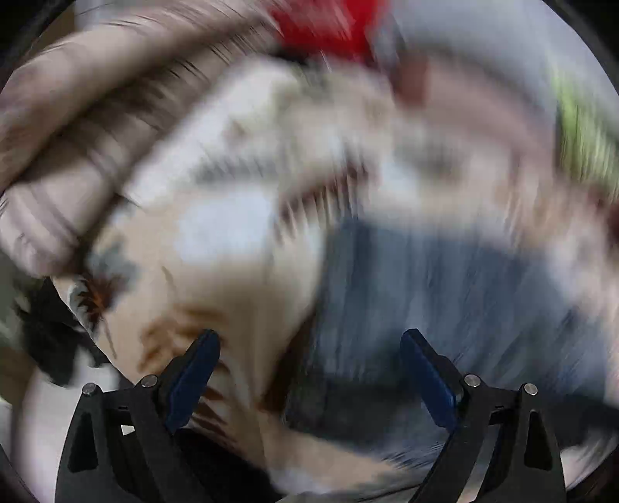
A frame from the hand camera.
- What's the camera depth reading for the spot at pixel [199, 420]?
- ~13.0 cm
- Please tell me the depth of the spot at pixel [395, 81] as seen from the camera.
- ~46.2 cm
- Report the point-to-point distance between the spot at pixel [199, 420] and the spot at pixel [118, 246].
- ~19.2 cm
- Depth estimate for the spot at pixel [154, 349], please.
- ~14.8 cm
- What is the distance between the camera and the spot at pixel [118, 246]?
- ~19.5 cm
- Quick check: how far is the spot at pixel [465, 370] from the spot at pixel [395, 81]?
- ~67.0 cm
